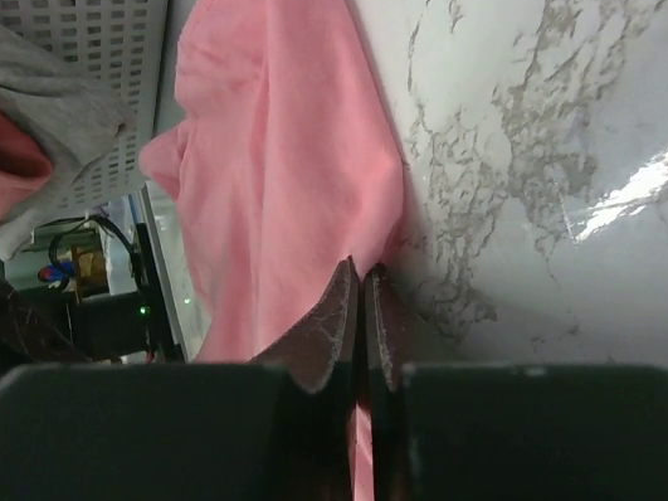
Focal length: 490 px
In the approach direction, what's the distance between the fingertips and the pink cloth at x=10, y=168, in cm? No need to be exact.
~13 cm.

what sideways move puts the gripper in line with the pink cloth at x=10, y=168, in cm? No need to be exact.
22 cm left.

